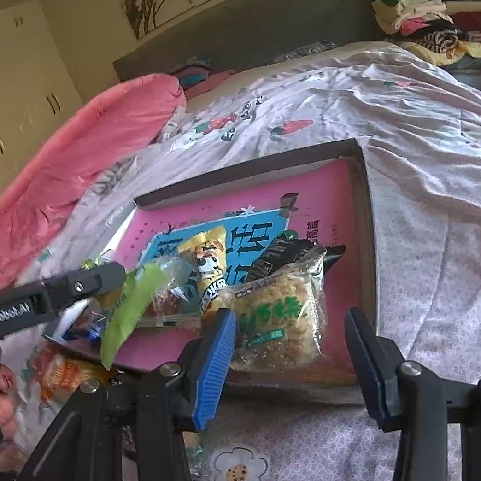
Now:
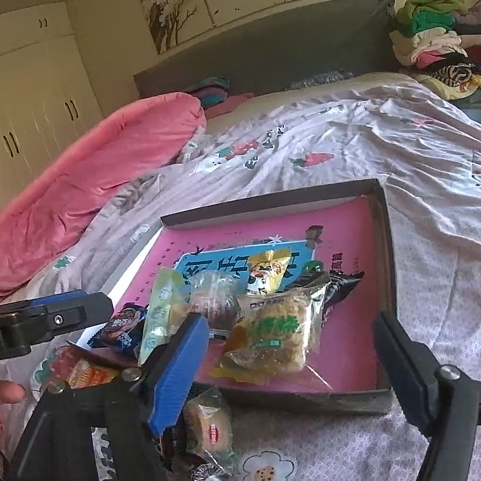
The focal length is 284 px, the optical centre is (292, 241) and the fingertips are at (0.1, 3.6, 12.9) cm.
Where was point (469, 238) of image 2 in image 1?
[461, 198]
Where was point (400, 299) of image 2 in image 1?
[384, 269]
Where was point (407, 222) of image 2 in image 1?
[391, 184]
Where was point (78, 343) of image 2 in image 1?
[54, 337]
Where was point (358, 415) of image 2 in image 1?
[338, 407]
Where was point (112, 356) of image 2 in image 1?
[83, 349]
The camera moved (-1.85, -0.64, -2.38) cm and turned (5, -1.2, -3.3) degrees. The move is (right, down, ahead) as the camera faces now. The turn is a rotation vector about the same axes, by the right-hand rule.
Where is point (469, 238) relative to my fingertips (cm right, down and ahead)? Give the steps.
In image 1: (461, 198)
Lens distortion: too large to triangulate
Depth: about 20.5 cm
Right of the camera: about 14.9 cm
Down from the camera: about -0.2 cm
Offset = (right, down, depth) - fingertips = (14.9, -0.2, 20.5) - (0.1, 3.6, 12.9) = (14.8, -3.8, 7.6) cm
Between the fingers? no
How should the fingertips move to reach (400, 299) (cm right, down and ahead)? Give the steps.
In image 1: (384, 269)
Lens distortion: too large to triangulate
Depth: about 20.1 cm
Right of the camera: about 8.1 cm
Down from the camera: about 4.4 cm
Offset = (right, down, depth) - fingertips = (8.1, 4.4, 20.1) - (0.1, 3.6, 12.9) = (8.0, 0.8, 7.2) cm
Between the fingers? no
